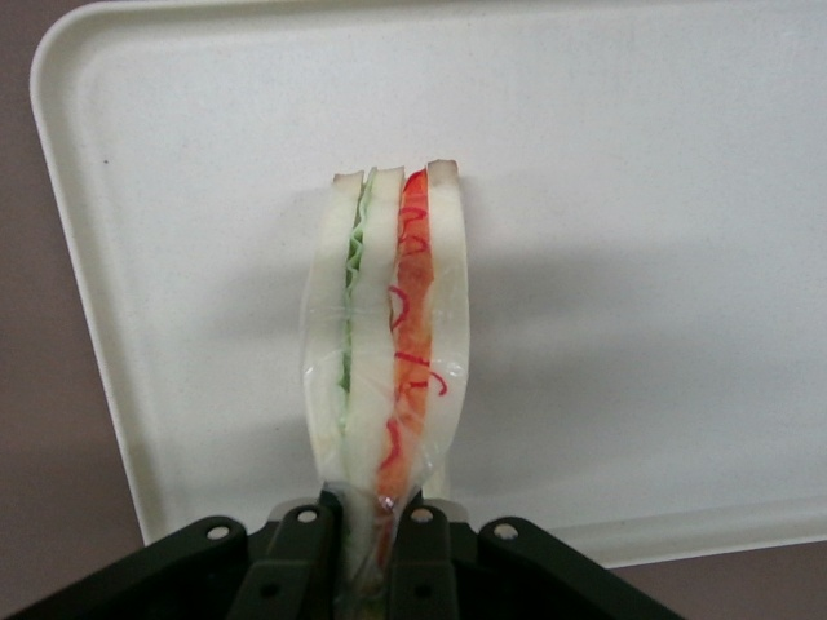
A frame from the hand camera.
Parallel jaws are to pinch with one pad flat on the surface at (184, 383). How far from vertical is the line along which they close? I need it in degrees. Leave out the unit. 1
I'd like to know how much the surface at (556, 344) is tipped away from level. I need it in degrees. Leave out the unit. 0
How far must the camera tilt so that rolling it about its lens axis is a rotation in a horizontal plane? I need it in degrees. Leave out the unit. 14
